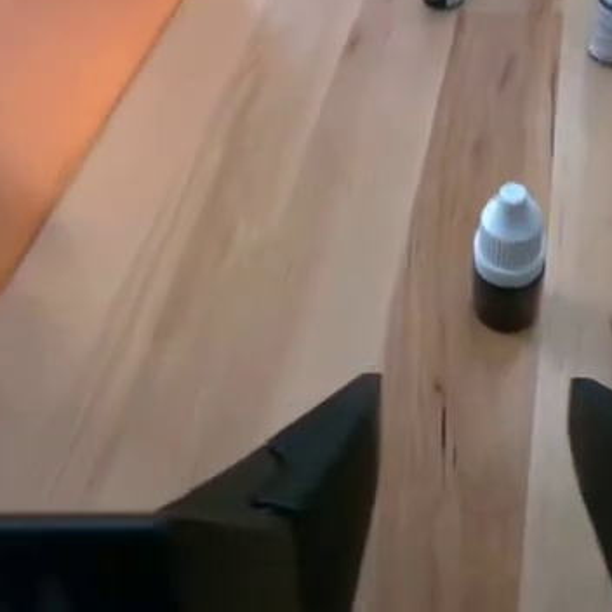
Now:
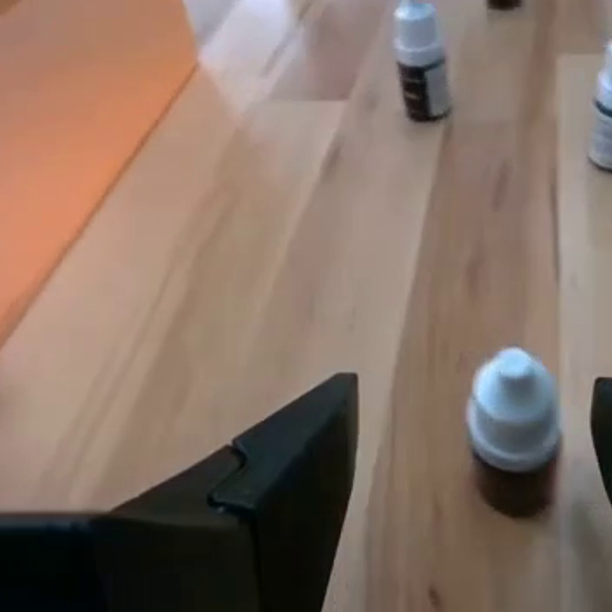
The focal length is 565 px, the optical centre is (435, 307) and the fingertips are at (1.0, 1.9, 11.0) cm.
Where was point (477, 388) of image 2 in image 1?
[483, 218]
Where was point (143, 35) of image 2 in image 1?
out of view
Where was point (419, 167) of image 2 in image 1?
[434, 54]
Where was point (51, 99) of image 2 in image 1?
out of view
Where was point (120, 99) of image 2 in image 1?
out of view
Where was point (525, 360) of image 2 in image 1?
[522, 192]
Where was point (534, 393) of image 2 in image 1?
[528, 218]
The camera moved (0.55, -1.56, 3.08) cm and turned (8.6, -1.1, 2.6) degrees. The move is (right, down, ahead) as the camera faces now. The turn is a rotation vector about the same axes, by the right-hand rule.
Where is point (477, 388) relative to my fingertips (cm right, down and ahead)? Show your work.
In image 1: (483, 218)
Lens distortion: small
Corrected for the turn = (483, 218) rotated by (-8.6, 1.1, -2.6) degrees = (491, 301)
Parallax in y = 301 − 388 = -87 px
Pixels from centre = 301 − 307 = -6 px
Depth = (focal length × move down − pixels from centre × move ahead) / parallax = (565 × (-1.56) − (-6) × 3.08) / (-87) = (-881.4 − (-18.48)) / (-87) = -862.92 / (-87) = 9.9 cm
Right of the camera = (x − centre x) × depth / focal length = (477 − 435) × 9.9 / 565 = 0.7 cm
Down from the camera = (y − centre y) × depth / focal length = (388 − 307) × 9.9 / 565 = 1.4 cm
Offset = (right, down, depth) − fingertips = (0.7, 1.4, 9.9) − (1.0, 1.9, 11.0) = (-0.3, -0.5, -1.1) cm
Would the fingertips close on that exact spot? yes
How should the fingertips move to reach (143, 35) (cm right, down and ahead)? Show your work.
In image 1: out of view, so can't triangulate
Depth by eye ≈ 24.1 cm
Right of the camera ≈ -12.6 cm
Down from the camera ≈ -11.7 cm
Offset = (right, down, depth) − fingertips = (-12.6, -11.7, 24.1) − (1.0, 1.9, 11.0) = (-13.6, -13.6, 13.1) cm
Would the fingertips close on that exact spot? no
